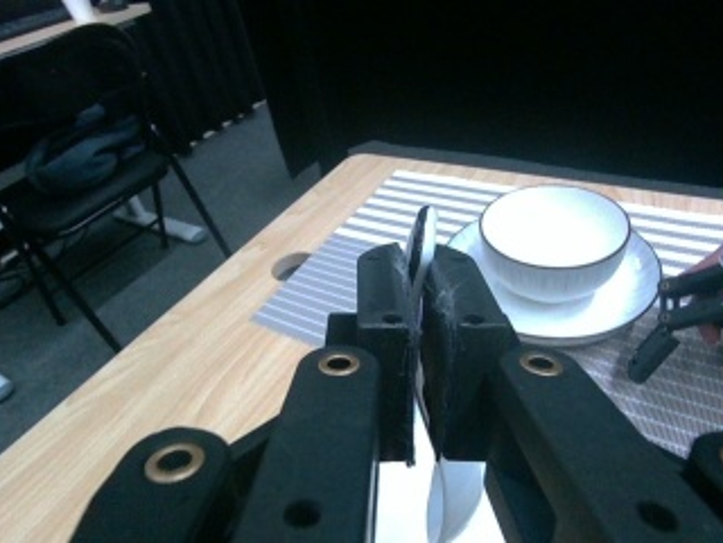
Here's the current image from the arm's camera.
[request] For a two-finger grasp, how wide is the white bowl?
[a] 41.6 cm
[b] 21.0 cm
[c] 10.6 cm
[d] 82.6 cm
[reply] [c] 10.6 cm
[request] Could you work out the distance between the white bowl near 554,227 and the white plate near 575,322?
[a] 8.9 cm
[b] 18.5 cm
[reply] [a] 8.9 cm
